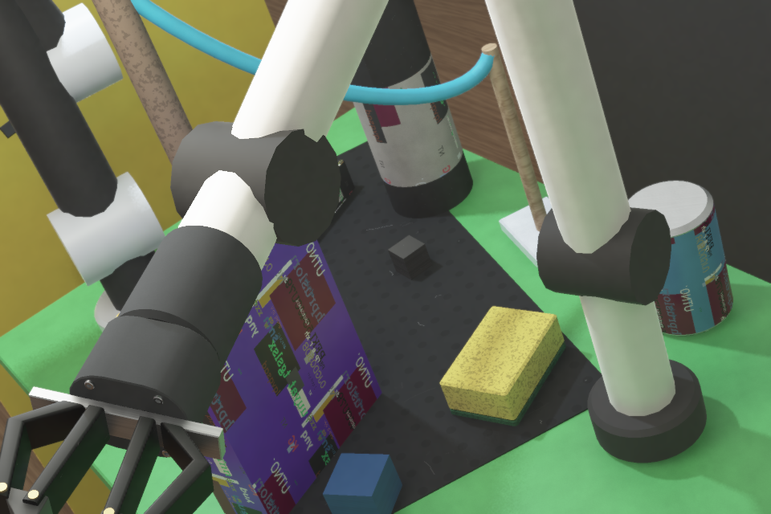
The nearer to the camera, of the sponge near <503, 365> and the point at <471, 190>, is the sponge near <503, 365>.
From the viewpoint, the can near <693, 259> is farther than the point at <38, 408> by approximately 16.1 inches.
Looking through the camera, the block near <363, 485> is about 39.5 inches away.
